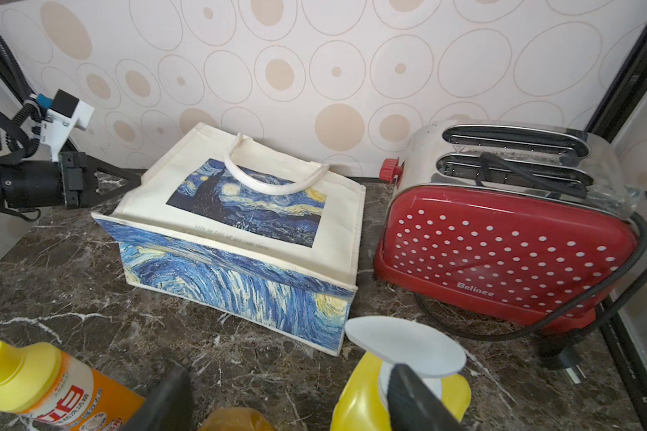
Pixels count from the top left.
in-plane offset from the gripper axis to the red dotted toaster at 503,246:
24 centimetres right, 10 centimetres down
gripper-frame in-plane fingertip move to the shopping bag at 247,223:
6 centimetres left, 12 centimetres down
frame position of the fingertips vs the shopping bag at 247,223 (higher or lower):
lower
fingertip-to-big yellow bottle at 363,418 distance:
13 centimetres
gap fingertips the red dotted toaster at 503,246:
34 centimetres
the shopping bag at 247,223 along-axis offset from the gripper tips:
33 centimetres
